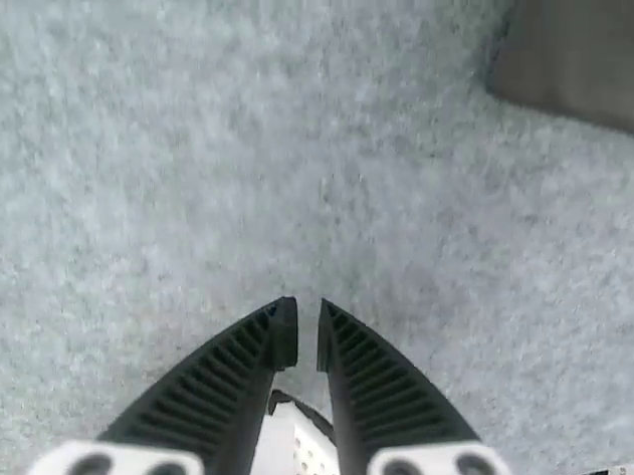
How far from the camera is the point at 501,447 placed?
266mm

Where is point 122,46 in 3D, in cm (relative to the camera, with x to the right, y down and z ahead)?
(-8.6, -8.5, 20.4)

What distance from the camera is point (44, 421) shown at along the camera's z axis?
0.881 ft

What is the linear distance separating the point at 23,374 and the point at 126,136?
0.498ft

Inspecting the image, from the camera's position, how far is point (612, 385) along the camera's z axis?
0.254 meters

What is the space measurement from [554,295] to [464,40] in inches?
5.43

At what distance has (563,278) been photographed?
0.770ft

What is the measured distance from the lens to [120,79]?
0.683ft

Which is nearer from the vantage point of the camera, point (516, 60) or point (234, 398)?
point (234, 398)

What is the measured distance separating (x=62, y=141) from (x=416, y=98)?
0.167m

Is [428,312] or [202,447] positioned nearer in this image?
[202,447]

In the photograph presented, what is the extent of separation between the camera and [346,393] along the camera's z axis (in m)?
0.097

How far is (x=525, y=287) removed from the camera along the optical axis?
0.237m

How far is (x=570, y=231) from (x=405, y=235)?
83 millimetres

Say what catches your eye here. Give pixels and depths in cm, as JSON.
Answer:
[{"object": "darker strip", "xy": [569, 57], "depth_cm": 18.5}]

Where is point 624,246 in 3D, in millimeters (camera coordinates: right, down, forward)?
(157, 5, 229)

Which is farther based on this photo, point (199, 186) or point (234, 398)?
point (199, 186)

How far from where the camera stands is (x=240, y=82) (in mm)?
208
